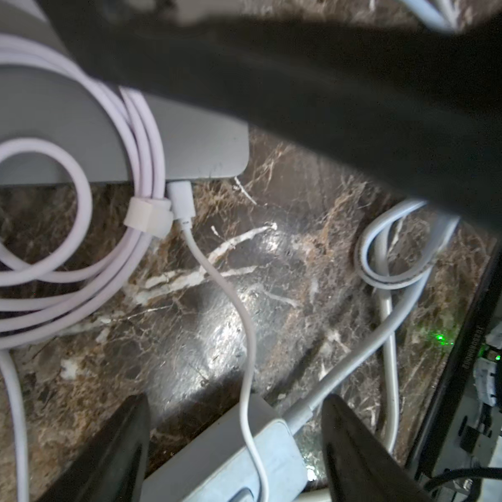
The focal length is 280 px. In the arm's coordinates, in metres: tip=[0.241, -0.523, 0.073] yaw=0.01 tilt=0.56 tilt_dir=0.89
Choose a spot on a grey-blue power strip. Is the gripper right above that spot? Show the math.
Grey-blue power strip: at (225, 460)
Where the gripper would land: (194, 352)
Error right in the image ≈ 0.007 m
Error up in the image ≈ -0.038 m
Image right, in the arm's axes = (cos(yaw), sin(yaw)) = (cos(0.01), sin(0.01)) = (1.000, 0.010)
Image up, in the arm's axes = (-sin(yaw), cos(yaw)) = (-0.010, 1.000)
Move = error right · image right + error up · image up = 0.007 · (1.000, 0.010) + (-0.038) · (-0.010, 1.000) = (0.007, -0.038) m
Goal = tip + move = (0.241, -0.523) + (0.007, -0.038) = (0.248, -0.561) m
Distance to move = √(0.007² + (-0.038)²) = 0.039 m
Lined up (within 0.02 m)? 0.039 ≥ 0.02, so no
